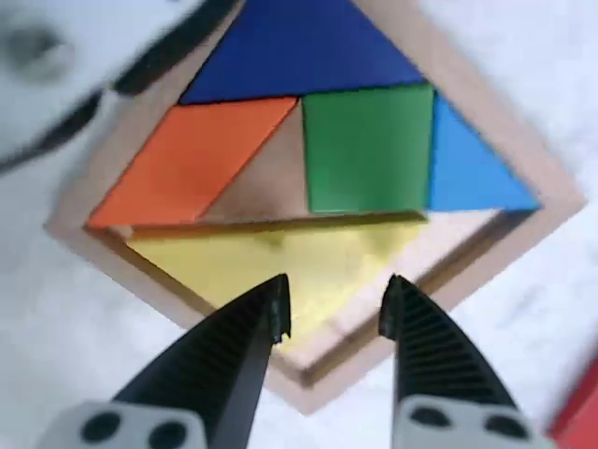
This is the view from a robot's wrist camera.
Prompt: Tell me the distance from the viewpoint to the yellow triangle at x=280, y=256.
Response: Depth: 153 millimeters.

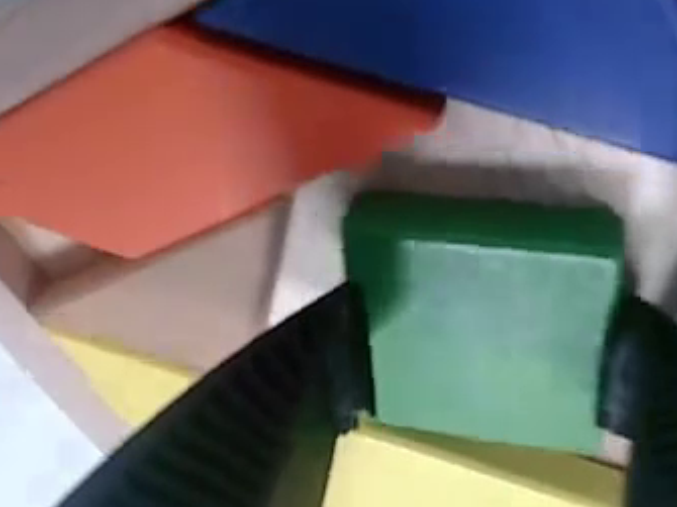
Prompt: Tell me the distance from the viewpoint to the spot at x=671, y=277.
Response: Depth: 126 millimeters.

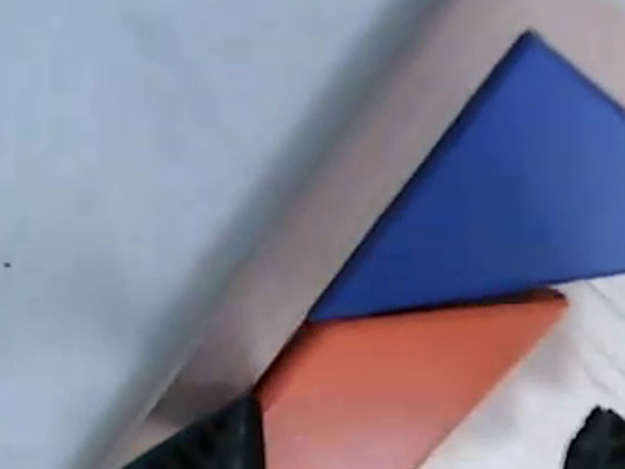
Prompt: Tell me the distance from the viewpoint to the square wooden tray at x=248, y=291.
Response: Depth: 120 millimeters.

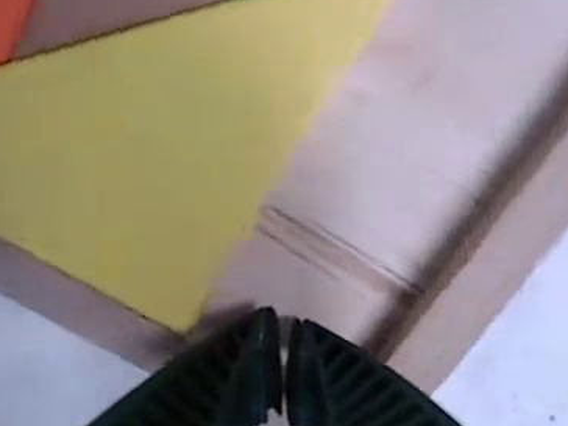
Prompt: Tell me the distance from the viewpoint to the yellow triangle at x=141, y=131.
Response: Depth: 126 millimeters.

